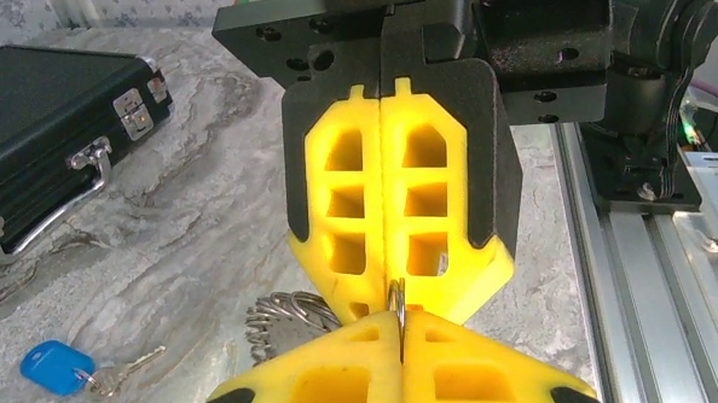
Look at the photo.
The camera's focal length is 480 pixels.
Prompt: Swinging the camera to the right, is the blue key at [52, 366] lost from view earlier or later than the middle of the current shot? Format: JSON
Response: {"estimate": "earlier"}

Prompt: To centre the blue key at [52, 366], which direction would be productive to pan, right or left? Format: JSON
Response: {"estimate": "left"}

